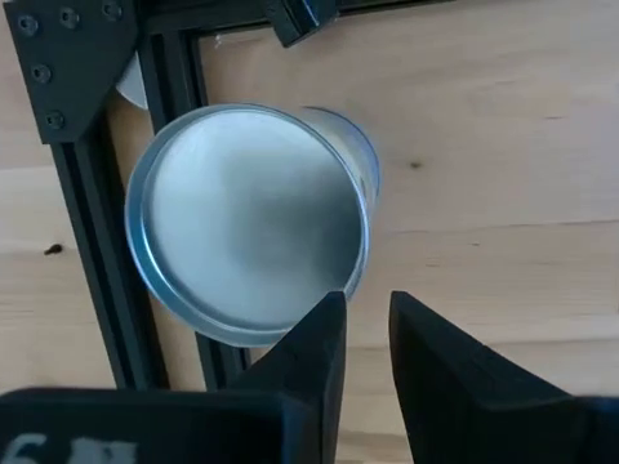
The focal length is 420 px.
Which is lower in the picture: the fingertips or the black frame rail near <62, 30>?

In the picture, the fingertips appear lower than the black frame rail near <62, 30>.

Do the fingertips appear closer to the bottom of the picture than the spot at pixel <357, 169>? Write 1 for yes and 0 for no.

1.

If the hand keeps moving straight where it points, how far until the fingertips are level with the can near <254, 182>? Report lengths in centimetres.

About 2.0 centimetres along the axis.

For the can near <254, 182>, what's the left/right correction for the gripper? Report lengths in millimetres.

Estimate: 30 millimetres to the left.

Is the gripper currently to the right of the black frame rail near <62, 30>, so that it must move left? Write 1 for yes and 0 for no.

1

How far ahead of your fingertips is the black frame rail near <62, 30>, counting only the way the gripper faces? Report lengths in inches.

Around 3.9 inches forward.

